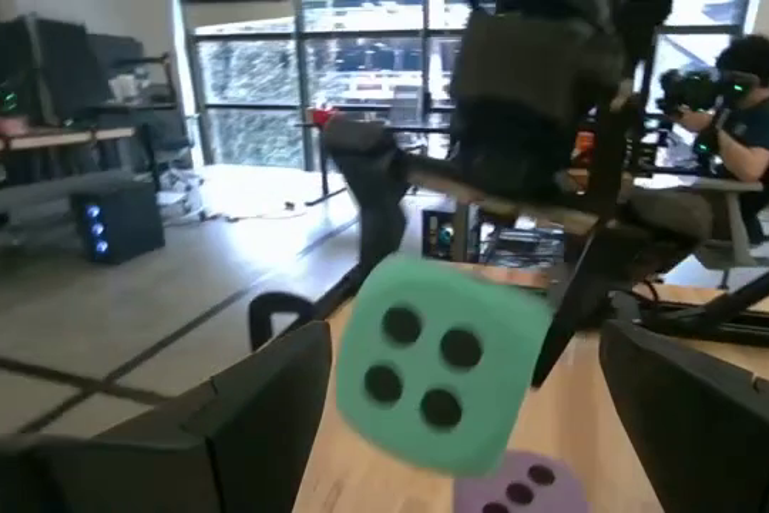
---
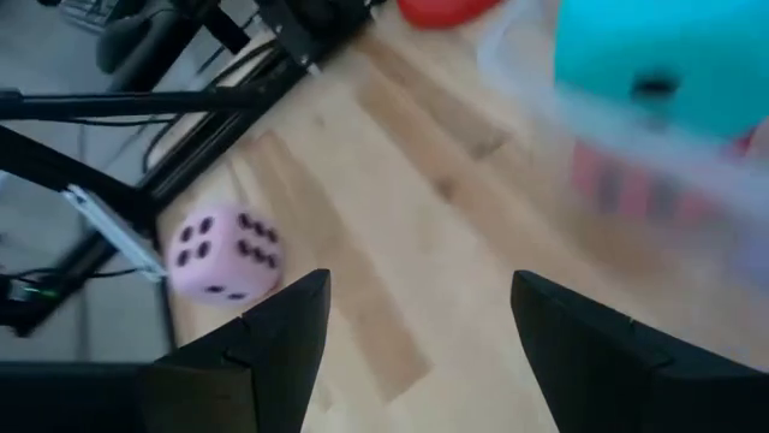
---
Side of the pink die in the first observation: right.
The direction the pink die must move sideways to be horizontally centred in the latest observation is right.
